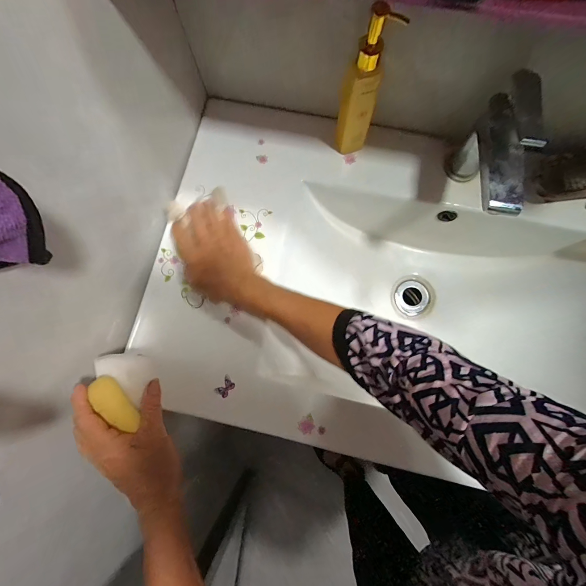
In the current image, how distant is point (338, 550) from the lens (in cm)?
105.8

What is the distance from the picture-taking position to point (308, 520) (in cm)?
110.0

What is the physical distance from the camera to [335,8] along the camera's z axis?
0.36 metres

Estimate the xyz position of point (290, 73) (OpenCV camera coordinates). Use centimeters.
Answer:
(-0.4, -31.3, 42.6)

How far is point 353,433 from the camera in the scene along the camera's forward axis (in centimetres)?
37.0

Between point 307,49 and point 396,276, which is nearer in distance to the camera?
point 307,49

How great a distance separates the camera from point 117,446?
285 mm

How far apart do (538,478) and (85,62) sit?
44.5cm

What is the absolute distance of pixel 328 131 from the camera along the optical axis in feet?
1.47

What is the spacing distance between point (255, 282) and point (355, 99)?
246 millimetres

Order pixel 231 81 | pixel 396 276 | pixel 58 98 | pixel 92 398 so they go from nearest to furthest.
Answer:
1. pixel 58 98
2. pixel 92 398
3. pixel 231 81
4. pixel 396 276

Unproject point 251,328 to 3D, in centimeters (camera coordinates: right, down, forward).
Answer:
(-5.6, 4.8, 40.4)

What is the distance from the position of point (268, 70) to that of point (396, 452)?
545mm

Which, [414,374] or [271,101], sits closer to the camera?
[414,374]

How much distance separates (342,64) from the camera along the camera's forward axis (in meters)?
0.39

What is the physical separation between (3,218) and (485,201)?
39.6 cm

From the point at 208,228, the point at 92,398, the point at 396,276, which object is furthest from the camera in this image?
the point at 396,276

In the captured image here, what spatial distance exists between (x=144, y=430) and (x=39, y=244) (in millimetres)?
207

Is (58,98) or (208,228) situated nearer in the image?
(58,98)

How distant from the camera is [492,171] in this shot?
319 millimetres

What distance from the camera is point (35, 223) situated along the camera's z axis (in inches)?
6.85

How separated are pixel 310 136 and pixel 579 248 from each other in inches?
16.96

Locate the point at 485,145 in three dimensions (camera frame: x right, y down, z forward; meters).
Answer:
(0.217, -0.166, 0.337)
